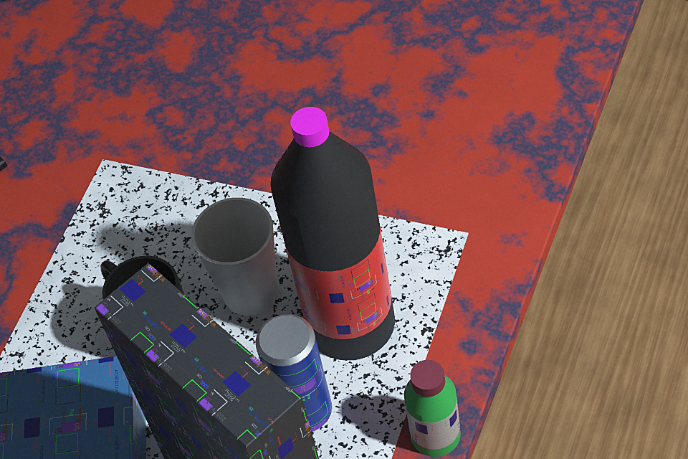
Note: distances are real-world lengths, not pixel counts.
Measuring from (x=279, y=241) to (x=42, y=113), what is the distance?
34.0 centimetres

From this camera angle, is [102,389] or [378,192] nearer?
[102,389]

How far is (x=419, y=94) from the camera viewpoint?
1.633 m

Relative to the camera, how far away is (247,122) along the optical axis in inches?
64.48

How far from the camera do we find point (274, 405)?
3.518ft

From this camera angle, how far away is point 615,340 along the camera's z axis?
222.5 cm

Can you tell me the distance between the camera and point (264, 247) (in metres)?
1.400

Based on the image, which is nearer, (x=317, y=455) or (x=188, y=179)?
(x=317, y=455)

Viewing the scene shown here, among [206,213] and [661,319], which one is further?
[661,319]

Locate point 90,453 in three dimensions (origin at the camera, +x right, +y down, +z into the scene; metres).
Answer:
(-0.230, 0.204, 1.352)

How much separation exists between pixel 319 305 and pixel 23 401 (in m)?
0.293

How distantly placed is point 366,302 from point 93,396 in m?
0.270

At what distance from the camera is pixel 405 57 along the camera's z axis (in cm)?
166.7

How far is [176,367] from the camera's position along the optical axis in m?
1.101

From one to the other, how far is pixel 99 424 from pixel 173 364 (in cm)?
29.5

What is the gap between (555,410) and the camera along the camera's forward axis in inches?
85.36

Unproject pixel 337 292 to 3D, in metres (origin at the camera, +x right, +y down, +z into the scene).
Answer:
(-0.006, 0.057, 1.347)
